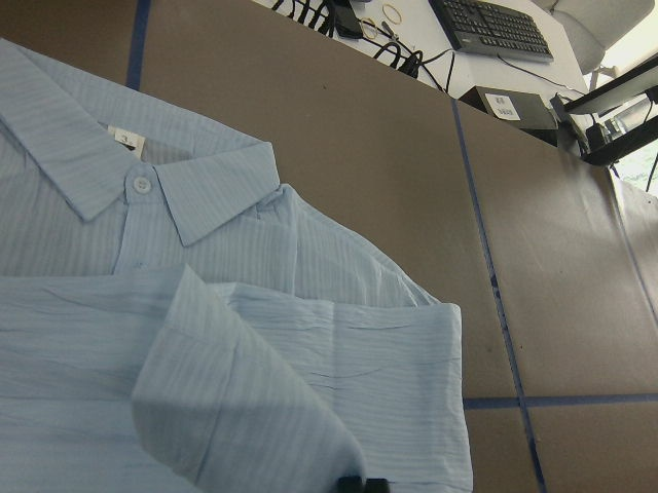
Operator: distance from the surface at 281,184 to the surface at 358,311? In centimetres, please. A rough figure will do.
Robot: 11 cm
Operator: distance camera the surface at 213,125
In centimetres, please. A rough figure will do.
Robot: 34 cm
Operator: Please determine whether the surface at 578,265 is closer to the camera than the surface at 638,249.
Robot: yes
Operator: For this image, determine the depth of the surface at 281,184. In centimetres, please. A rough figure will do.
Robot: 36 cm
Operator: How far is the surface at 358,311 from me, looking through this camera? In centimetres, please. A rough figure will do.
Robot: 36 cm
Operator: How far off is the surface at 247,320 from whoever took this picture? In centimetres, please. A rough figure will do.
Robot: 30 cm
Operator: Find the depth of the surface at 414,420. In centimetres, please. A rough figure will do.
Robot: 34 cm
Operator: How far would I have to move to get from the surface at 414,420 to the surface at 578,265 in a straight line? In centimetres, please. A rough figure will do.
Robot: 36 cm
